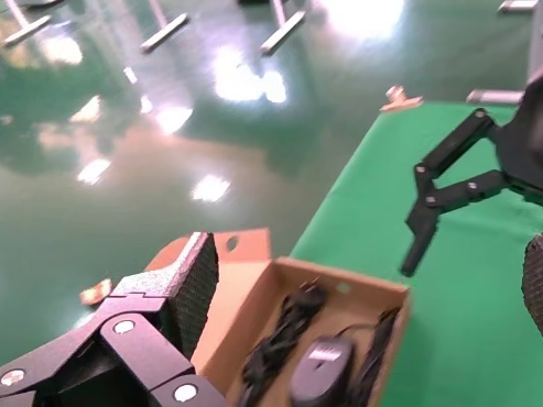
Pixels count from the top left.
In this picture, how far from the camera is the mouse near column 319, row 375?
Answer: I'd estimate 490 mm.
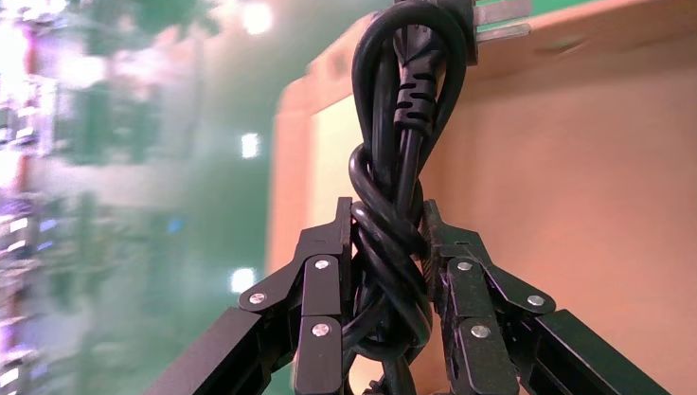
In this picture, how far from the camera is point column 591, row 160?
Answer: I'd estimate 235 mm.
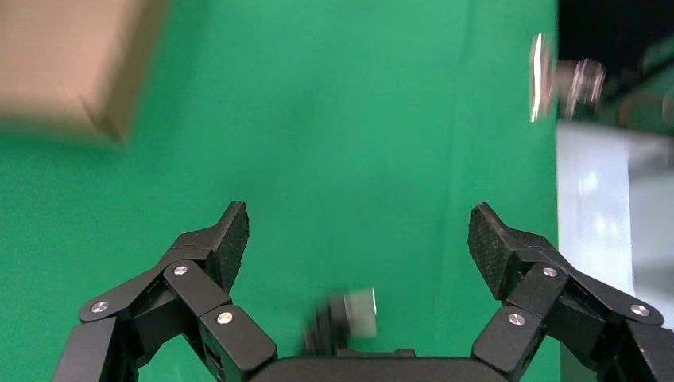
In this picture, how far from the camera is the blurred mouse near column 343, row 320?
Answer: I'd estimate 272 mm.
